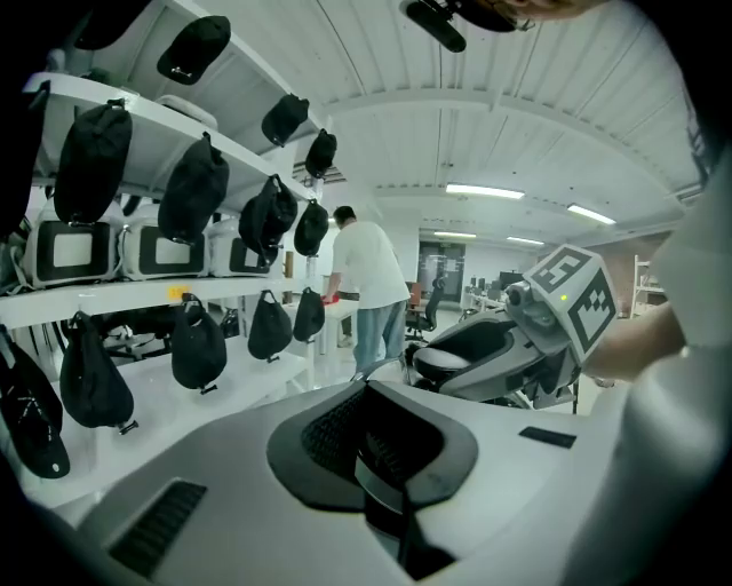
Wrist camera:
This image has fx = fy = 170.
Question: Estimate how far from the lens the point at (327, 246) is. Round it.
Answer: ~437 cm

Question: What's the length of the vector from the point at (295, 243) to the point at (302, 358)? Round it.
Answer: ~59 cm

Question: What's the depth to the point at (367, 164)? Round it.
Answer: ~238 cm

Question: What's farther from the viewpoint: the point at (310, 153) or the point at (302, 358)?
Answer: the point at (302, 358)

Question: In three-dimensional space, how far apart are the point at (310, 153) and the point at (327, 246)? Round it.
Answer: ~382 cm

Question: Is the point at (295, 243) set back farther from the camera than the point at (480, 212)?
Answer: no

